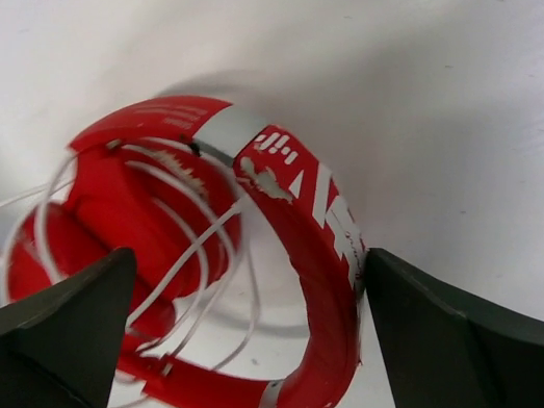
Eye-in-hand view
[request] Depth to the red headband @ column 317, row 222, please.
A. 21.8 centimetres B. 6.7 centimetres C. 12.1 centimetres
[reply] C.
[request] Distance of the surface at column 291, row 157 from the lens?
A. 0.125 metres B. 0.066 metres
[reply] A.
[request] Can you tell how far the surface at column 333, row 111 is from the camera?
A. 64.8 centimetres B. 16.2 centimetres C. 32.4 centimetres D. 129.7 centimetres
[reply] B.
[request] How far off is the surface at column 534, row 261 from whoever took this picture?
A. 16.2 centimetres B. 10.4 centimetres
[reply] A.
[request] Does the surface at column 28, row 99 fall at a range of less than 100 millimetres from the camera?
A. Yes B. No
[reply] B.
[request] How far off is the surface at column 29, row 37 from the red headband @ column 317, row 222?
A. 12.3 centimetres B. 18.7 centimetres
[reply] B.
